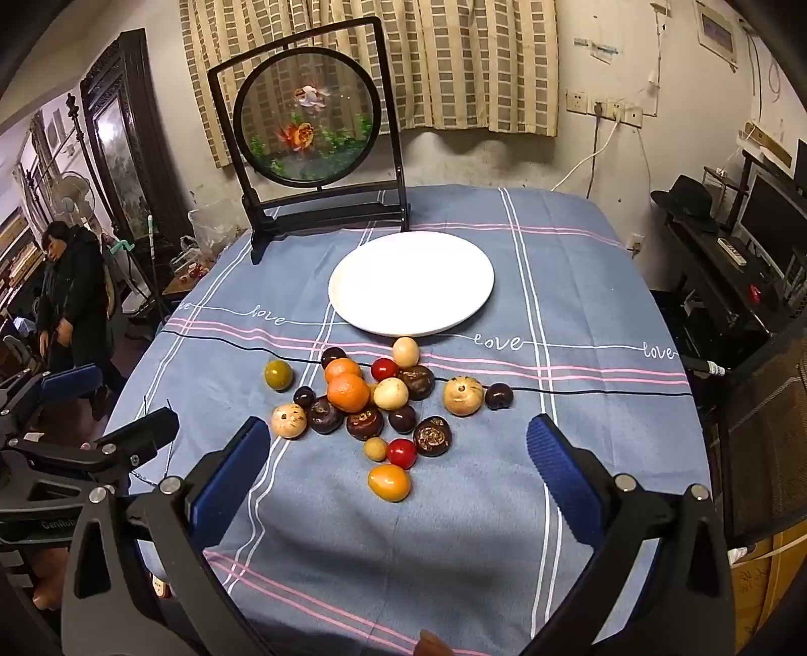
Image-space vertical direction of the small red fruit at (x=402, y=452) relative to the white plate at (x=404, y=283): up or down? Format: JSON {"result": "down"}
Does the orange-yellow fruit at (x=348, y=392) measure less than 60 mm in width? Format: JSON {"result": true}
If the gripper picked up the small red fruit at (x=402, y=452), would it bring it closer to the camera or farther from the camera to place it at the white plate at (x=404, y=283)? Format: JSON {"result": "farther"}
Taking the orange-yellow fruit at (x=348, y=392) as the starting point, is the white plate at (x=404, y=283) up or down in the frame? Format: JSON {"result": "up"}
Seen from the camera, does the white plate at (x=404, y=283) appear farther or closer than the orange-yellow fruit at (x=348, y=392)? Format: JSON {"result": "farther"}
